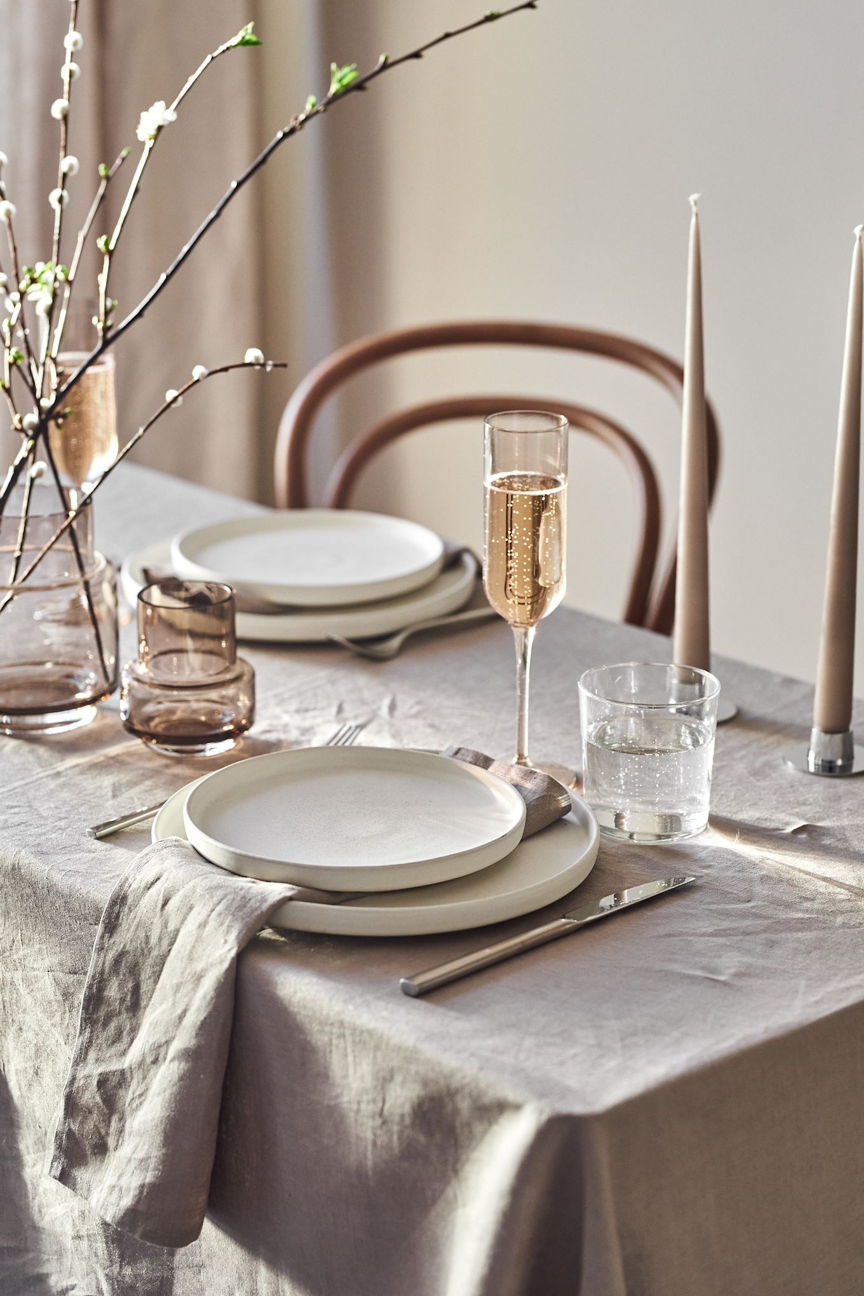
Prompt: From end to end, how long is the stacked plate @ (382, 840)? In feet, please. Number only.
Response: 0.9

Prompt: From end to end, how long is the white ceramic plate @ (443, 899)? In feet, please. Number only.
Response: 0.8

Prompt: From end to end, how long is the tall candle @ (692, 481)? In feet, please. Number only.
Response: 1.1

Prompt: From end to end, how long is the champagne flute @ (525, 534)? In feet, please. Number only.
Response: 0.8

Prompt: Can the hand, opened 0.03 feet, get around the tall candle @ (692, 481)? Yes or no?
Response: No

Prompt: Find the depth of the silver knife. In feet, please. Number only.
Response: 4.1

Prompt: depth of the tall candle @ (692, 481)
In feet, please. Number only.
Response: 5.1

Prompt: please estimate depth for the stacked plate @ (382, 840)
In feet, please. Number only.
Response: 4.4

